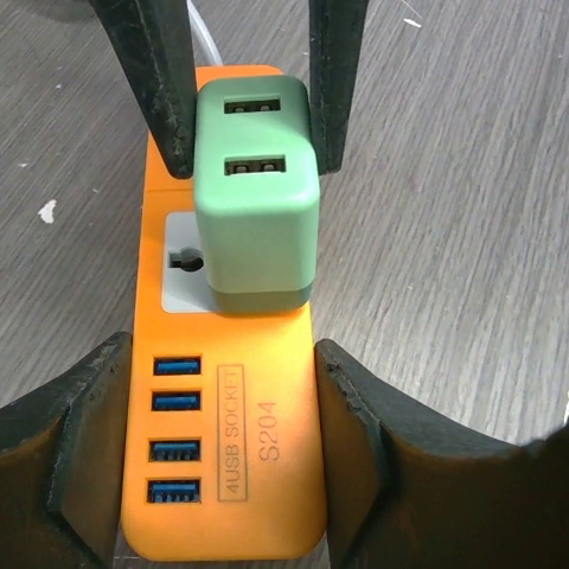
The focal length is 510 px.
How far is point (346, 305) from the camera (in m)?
0.17
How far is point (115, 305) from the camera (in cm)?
17.7
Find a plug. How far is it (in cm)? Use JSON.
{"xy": [255, 154], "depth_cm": 10.6}
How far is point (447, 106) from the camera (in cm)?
21.2
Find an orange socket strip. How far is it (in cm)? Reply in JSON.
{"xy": [223, 500], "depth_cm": 11.8}
